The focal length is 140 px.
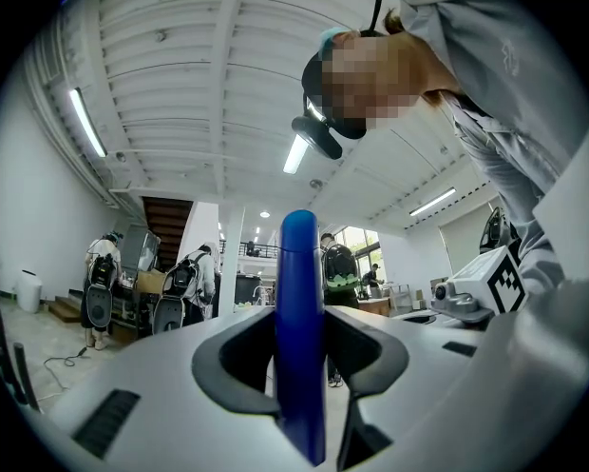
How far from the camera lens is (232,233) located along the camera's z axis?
7.715 feet

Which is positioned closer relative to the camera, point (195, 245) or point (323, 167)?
point (323, 167)

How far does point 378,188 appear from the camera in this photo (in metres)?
2.601

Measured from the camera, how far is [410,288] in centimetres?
383.9

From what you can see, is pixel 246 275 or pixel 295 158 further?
pixel 246 275

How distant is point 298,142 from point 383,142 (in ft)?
4.174

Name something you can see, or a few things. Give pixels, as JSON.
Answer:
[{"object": "bottle", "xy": [300, 308]}]

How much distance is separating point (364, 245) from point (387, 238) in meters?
0.986

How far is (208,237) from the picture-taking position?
3.470 metres

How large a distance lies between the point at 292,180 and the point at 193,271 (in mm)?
2062

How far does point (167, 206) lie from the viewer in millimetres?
2609

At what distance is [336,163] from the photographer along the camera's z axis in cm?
209.3

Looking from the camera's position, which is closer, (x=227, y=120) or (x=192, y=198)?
(x=227, y=120)

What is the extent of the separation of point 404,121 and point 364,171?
102.9 cm

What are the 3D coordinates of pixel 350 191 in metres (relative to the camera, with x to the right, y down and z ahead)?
(1.121, -0.899, 2.732)

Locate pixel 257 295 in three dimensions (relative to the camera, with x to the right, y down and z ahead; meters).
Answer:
(-0.603, 0.975, 2.222)

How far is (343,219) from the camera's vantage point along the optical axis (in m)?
3.433

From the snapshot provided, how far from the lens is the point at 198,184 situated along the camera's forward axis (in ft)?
7.733
